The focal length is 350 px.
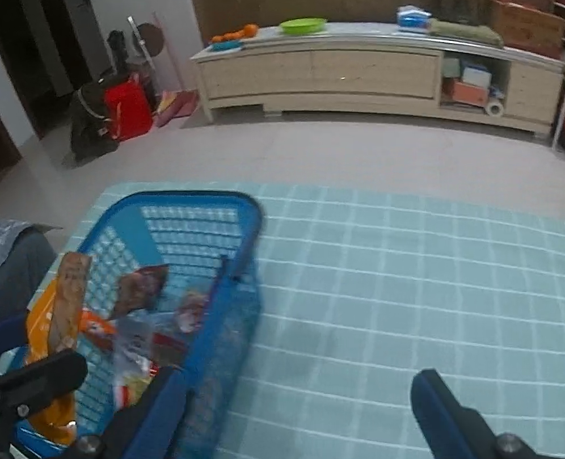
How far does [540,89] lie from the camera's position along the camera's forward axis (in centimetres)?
110.6

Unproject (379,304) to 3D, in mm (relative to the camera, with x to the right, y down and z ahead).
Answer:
(98, 74, 336)

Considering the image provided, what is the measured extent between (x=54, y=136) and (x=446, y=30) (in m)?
2.661

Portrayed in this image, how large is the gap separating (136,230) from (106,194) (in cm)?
29.6

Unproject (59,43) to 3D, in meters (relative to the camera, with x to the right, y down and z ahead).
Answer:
(-2.115, -1.866, 2.486)

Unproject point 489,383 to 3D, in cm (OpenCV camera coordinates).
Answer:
(18.9, 13.4, 25.3)

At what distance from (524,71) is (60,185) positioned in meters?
2.284

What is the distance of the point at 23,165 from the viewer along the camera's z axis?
2.027m

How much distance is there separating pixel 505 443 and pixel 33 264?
0.837m

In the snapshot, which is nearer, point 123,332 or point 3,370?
point 123,332

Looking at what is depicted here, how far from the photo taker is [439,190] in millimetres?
1089

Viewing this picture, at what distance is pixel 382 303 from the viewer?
336 mm

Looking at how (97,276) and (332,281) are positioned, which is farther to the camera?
(332,281)

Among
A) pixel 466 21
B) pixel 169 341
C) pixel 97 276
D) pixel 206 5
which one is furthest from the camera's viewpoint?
pixel 206 5

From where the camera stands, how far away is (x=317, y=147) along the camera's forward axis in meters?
1.360

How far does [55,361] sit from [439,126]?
157.3 centimetres

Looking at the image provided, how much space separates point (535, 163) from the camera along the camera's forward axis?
114.4 centimetres

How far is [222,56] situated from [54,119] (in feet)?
7.395

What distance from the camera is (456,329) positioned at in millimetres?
299

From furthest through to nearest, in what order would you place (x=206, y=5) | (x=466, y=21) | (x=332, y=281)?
(x=206, y=5), (x=466, y=21), (x=332, y=281)

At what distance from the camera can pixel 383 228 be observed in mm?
409

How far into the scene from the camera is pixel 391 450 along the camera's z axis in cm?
23.1

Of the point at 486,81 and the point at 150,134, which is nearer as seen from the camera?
the point at 486,81
